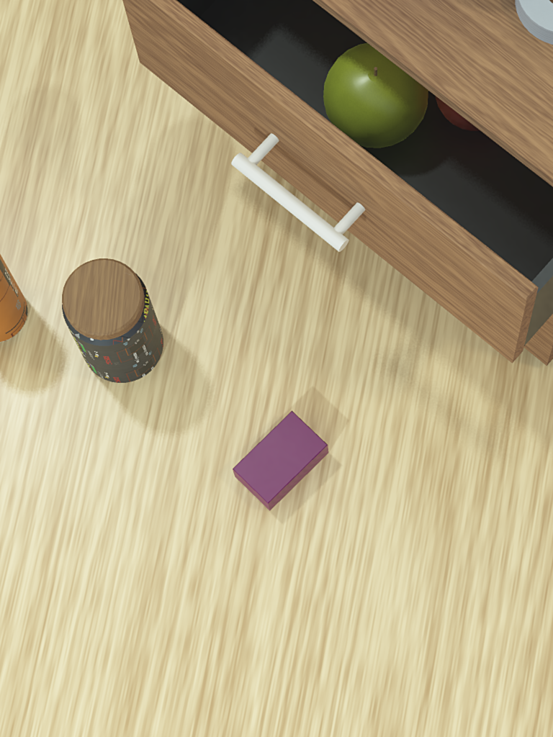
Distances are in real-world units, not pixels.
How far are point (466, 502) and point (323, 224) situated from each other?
309mm

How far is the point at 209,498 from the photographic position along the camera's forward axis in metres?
1.578

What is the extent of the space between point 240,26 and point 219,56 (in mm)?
172

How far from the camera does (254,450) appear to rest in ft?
5.112

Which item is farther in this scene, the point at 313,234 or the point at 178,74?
the point at 313,234

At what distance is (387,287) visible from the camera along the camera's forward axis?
63.79 inches

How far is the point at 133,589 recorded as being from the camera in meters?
1.560

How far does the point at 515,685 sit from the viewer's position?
152.4cm

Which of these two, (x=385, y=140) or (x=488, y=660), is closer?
(x=385, y=140)

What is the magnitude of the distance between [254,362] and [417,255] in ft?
0.893

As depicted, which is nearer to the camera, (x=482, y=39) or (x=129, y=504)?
(x=482, y=39)

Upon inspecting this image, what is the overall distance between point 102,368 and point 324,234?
280 mm

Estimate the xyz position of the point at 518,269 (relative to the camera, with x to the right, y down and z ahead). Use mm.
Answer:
(178, -73, 1436)

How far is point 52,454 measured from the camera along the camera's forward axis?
1595mm

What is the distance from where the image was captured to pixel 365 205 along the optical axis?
136.9 centimetres

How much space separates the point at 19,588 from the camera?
5.137ft

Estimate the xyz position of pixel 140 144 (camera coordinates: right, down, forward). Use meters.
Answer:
(-0.116, -0.191, 1.668)

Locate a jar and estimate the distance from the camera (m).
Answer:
(112, 320), 1.487 m
